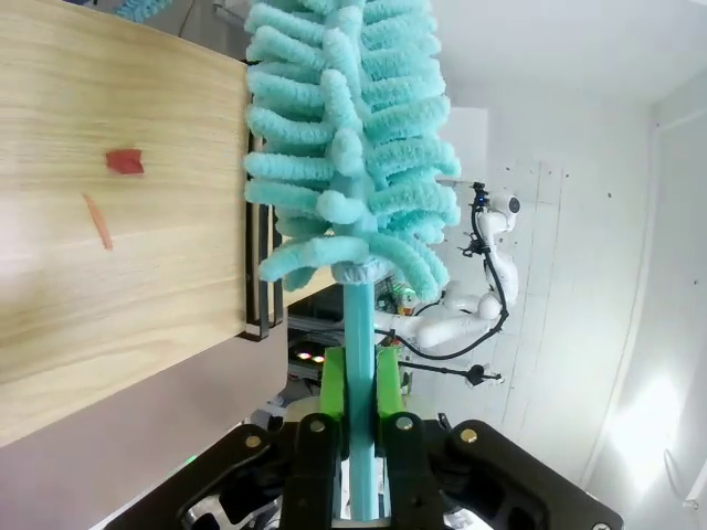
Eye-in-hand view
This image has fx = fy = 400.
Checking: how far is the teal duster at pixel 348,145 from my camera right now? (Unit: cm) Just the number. 9.9
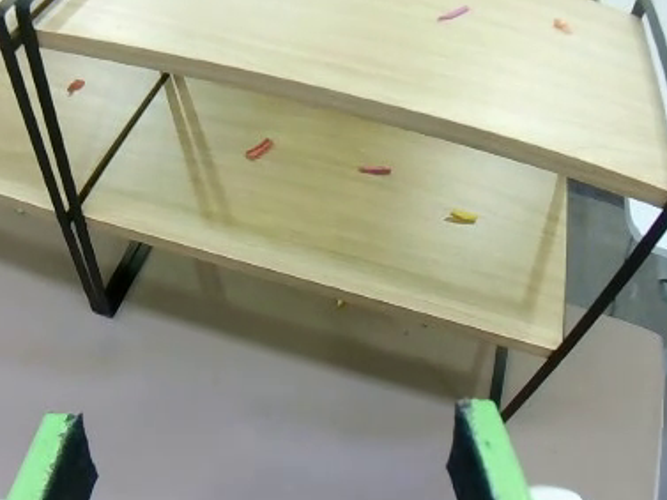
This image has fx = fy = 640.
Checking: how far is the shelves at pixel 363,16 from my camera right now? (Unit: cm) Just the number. 38.3
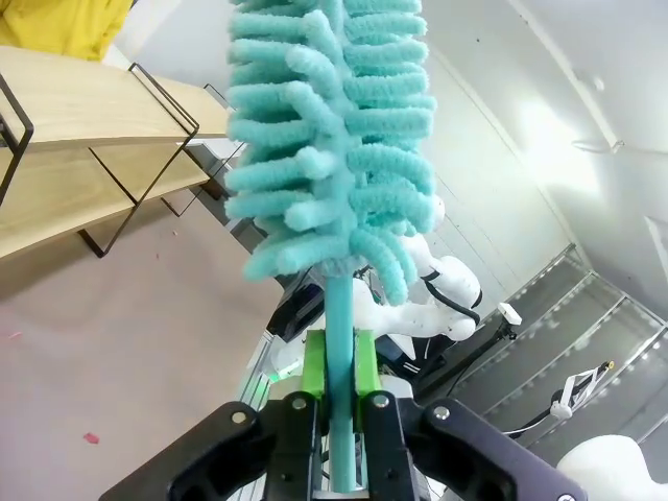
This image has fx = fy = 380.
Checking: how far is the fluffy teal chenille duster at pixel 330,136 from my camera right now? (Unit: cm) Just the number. 10.0
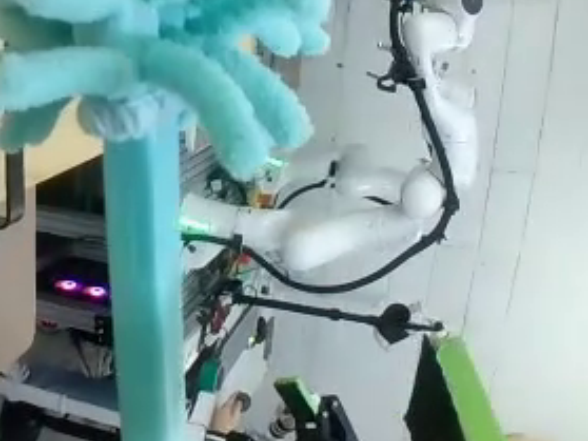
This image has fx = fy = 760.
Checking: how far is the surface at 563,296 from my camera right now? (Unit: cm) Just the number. 347.9
